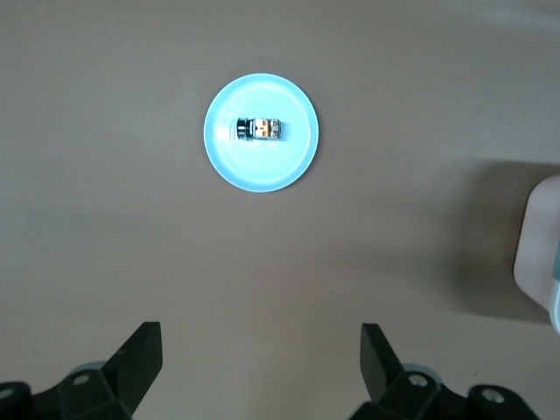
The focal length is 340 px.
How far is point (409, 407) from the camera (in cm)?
9.0
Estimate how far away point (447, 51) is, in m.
0.512
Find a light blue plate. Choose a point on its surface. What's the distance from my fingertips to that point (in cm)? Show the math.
Where the fingertips would meet: at (261, 342), depth: about 16.4 cm
Light blue plate: at (255, 165), depth: about 56.1 cm
Ahead = object depth - fingertip depth = 56.1 - 16.4 = 39.7 cm
Right of the fingertips: about -3.4 cm
Down from the fingertips: about -14.1 cm
Distance = sqrt(ahead^2 + right^2 + down^2) = sqrt(39.7^2 + (-3.4)^2 + (-14.1)^2) = 42.3 cm
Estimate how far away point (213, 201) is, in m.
0.582
